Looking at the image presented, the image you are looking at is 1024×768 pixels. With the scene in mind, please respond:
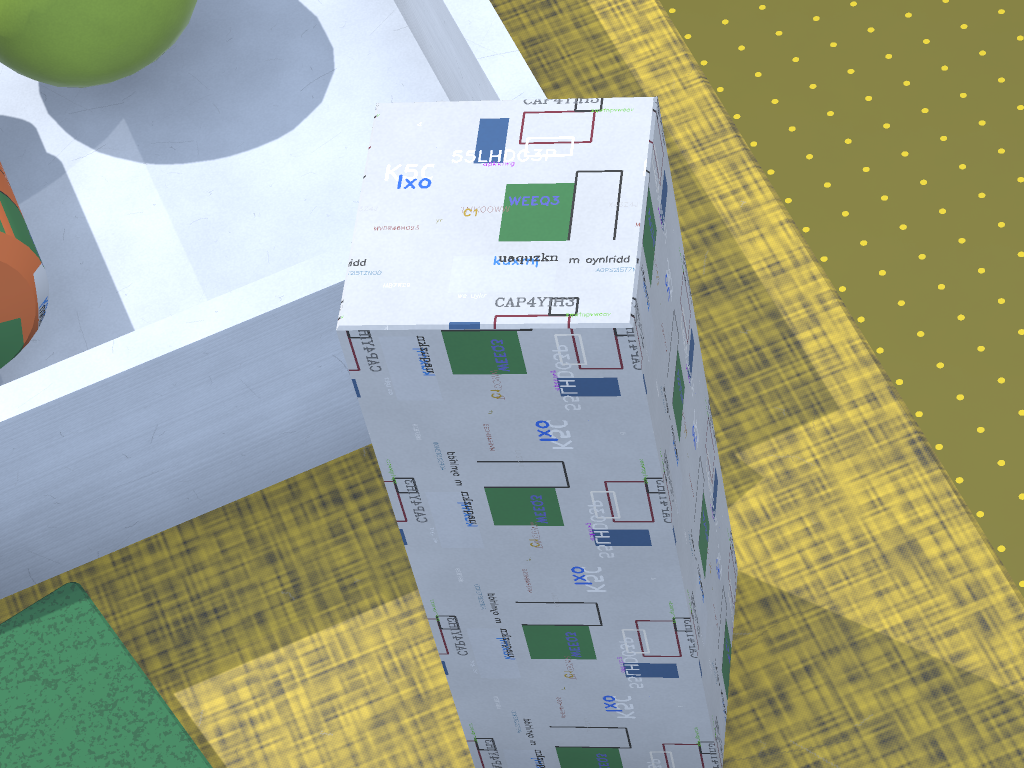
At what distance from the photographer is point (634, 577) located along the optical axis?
77.8cm

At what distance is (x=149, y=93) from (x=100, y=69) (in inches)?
1.24

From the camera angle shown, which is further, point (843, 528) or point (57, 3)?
point (57, 3)

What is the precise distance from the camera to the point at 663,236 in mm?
746

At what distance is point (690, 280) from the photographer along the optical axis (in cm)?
96.4

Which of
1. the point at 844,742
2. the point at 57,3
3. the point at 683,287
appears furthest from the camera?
the point at 57,3

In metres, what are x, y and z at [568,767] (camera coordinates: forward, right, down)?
(0.858, 0.016, 0.106)

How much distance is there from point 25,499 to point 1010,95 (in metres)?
1.024

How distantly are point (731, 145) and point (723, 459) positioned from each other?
0.406 feet

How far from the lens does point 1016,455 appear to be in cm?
165.5

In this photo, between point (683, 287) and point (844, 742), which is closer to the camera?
point (683, 287)

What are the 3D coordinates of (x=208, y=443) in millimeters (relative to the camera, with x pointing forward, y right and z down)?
(915, -89, 18)

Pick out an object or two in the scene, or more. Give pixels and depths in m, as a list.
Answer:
- box (546, 426): 0.730 m

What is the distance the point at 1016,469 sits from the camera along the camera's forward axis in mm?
1649

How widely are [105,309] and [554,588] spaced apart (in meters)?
0.259

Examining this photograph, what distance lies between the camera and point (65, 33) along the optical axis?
99.9 cm

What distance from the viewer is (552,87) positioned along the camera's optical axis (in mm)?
1022

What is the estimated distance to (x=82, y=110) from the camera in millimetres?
1045
